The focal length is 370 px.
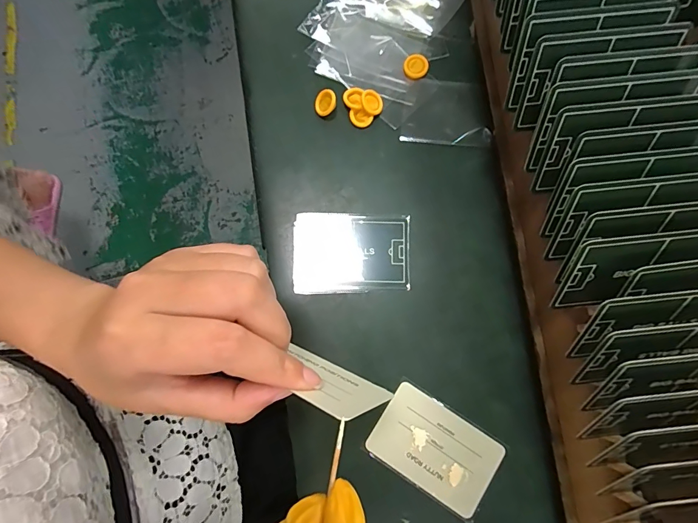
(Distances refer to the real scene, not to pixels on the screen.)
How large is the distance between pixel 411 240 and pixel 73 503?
26.3 centimetres

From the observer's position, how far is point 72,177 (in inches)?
44.39

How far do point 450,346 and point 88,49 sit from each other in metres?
1.515

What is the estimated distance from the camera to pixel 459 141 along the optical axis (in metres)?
0.307

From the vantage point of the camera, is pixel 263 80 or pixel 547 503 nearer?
pixel 547 503

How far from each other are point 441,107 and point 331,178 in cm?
11.1

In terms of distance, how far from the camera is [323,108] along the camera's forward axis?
0.307m

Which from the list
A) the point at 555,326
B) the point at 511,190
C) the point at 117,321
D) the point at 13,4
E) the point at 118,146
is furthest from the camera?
the point at 13,4

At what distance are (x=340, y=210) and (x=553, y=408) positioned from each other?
20.4cm

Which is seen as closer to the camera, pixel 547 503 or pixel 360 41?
pixel 547 503

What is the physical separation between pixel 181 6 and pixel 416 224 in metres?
1.381

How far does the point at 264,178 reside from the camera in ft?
1.005

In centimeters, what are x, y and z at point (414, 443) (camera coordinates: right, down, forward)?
(4.6, 12.8, 26.2)

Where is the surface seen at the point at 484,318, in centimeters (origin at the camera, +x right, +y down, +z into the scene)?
(10.2, 4.3, 28.3)

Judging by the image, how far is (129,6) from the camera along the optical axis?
4.056 ft

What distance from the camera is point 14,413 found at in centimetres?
19.2

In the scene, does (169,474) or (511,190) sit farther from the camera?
(169,474)

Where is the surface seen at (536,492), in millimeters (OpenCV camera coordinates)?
(128, 157, 254)

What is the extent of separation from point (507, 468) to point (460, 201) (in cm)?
19.6

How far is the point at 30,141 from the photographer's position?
3.765ft

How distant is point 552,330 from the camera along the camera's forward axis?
9.90 inches

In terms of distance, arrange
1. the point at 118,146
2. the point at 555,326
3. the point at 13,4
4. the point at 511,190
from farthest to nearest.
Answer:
the point at 13,4 → the point at 118,146 → the point at 511,190 → the point at 555,326

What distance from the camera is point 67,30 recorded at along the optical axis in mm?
1264
